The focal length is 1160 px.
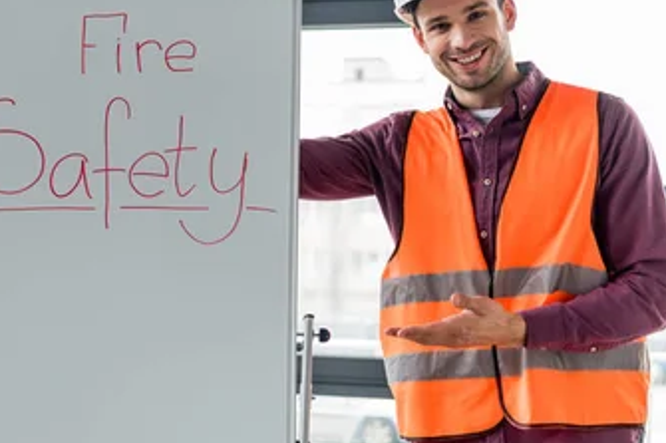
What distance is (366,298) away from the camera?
292 centimetres

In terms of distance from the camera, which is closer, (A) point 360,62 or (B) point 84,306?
(B) point 84,306

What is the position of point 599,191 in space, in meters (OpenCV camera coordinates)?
(0.43, -0.05, 1.87)

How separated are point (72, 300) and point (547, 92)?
0.84 meters

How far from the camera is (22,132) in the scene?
6.08 feet

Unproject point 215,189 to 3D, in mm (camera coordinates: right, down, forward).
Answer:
(-185, -50, 1835)

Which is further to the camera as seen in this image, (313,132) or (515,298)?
(313,132)

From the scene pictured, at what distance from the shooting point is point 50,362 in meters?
1.77

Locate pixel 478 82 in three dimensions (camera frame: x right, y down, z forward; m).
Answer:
(0.24, -0.23, 1.93)

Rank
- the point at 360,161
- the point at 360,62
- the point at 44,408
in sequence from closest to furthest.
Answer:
the point at 44,408, the point at 360,161, the point at 360,62

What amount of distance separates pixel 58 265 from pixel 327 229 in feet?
4.05

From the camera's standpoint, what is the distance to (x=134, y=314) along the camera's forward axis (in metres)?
1.79

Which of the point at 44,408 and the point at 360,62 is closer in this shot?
the point at 44,408

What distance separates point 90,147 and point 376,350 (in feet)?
3.99

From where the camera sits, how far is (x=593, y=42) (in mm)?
2784

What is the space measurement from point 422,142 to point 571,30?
0.96m

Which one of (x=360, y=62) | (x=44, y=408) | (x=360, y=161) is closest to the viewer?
(x=44, y=408)

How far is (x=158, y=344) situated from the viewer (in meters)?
1.78

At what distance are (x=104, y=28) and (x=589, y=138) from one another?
2.67 ft

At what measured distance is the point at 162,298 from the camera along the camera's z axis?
5.90 ft

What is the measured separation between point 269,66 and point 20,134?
414 mm

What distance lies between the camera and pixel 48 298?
1.80 metres

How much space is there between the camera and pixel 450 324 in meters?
1.72
